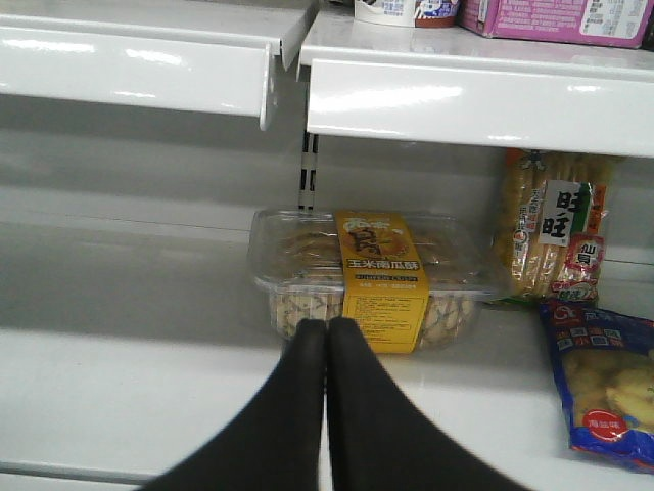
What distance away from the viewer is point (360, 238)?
501 millimetres

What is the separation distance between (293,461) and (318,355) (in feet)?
0.109

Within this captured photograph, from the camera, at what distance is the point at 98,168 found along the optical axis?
628mm

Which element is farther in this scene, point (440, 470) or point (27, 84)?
point (27, 84)

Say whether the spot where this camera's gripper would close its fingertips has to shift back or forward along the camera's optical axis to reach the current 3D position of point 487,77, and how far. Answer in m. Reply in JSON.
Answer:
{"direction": "forward", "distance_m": 0.078}

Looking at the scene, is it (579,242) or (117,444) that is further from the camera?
(579,242)

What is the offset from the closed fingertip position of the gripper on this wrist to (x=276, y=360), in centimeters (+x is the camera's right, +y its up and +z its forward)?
(-5.0, -9.5, 35.4)

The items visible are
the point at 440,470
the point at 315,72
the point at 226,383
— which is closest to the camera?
the point at 440,470

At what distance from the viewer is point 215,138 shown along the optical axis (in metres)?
0.605

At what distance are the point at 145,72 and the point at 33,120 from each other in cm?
47.5

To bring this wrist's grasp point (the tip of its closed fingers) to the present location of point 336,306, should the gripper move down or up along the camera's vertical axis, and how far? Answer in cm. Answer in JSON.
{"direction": "down", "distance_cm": 4.0}

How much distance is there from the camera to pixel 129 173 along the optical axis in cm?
62.9

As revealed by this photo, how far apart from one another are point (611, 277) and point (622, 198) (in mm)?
108

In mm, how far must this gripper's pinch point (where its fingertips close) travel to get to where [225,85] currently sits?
144

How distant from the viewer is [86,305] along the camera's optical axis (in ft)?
1.727

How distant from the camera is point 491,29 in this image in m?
0.281

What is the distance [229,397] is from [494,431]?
8.77 inches

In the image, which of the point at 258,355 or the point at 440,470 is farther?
the point at 258,355

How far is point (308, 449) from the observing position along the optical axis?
67mm

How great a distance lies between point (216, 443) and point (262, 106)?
17.3 cm

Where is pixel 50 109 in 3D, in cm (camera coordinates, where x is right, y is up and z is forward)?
(-33.0, 14.0, 59.6)

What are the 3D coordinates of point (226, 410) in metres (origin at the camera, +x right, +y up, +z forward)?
(-0.085, -0.151, 0.417)

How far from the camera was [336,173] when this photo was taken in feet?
2.032

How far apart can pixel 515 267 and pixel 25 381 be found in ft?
1.624

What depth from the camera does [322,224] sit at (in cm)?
53.8

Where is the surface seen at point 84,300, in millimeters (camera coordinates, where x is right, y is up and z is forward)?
(-259, -76, 533)

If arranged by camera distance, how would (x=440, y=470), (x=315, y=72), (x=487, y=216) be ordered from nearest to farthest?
(x=440, y=470) → (x=315, y=72) → (x=487, y=216)
